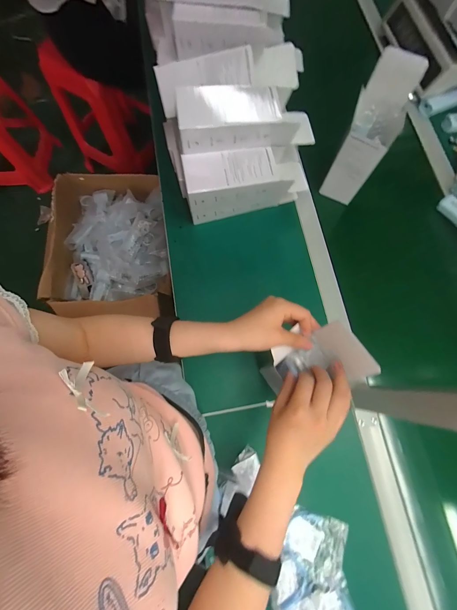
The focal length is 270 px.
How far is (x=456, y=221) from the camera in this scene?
588 mm

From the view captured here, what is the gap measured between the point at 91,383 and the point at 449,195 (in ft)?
2.554

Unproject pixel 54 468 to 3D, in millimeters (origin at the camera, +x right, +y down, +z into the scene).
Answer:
(-100, 94, 155)

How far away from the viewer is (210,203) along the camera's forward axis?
51.3 cm

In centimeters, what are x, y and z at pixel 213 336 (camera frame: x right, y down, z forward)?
(-1.8, 3.9, 33.8)

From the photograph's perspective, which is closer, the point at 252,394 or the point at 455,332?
the point at 252,394

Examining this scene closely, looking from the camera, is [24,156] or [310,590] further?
[24,156]

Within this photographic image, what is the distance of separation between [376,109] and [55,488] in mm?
646

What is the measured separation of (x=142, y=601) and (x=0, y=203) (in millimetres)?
1903

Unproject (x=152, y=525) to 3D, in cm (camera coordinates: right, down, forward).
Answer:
(-5.3, 15.3, 18.8)

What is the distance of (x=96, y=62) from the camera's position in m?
0.958

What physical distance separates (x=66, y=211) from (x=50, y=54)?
1.814 ft

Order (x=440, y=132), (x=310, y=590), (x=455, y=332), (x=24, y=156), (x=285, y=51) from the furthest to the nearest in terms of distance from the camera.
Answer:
(x=24, y=156) > (x=440, y=132) > (x=455, y=332) > (x=285, y=51) > (x=310, y=590)

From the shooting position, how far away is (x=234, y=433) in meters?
0.479

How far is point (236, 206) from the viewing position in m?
0.559

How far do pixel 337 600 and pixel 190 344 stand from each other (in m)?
0.455

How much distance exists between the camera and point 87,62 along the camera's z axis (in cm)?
96.7

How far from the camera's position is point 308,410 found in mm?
295

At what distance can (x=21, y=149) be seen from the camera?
124.5 centimetres

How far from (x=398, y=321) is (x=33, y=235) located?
1642 millimetres

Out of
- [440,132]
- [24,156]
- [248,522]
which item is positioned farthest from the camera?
[24,156]

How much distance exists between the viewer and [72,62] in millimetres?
966

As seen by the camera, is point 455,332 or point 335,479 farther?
point 455,332
